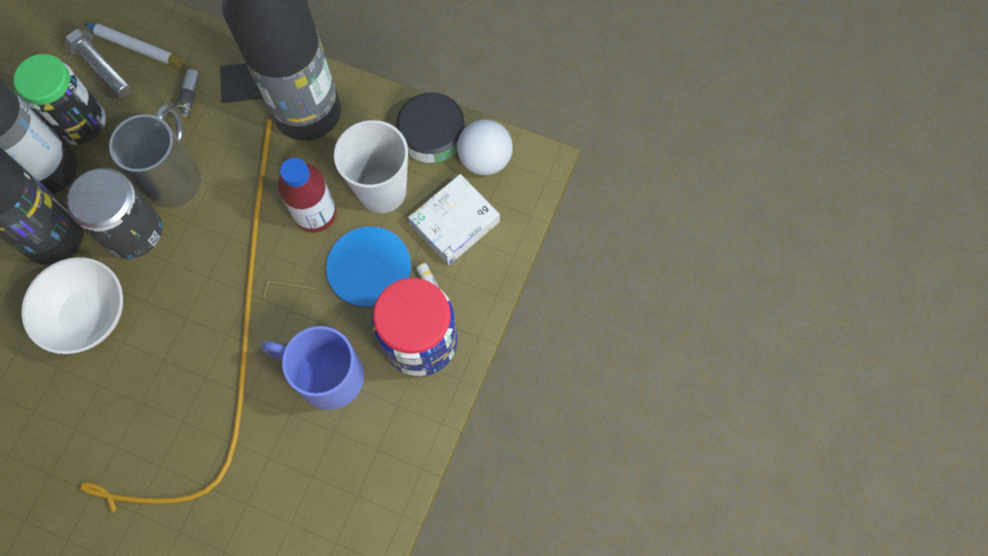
For this image, determine the depth of the ball seen at (485, 147). I need it in cm. No need to be exact. 114
the depth at the surface at (335, 125), in cm? No need to be exact. 122
The surface at (960, 65) and the bowl seen at (72, 305): which of them is farther from the lens? surface at (960, 65)
How far does the camera sit from the tile seen at (238, 84), in cm? No need to be exact. 124
How far from the camera would you say the can seen at (114, 213) is, in cm? No need to be exact. 106
checking depth order, the surface at (706, 431) or the surface at (383, 308) nearer the camera? surface at (383, 308)
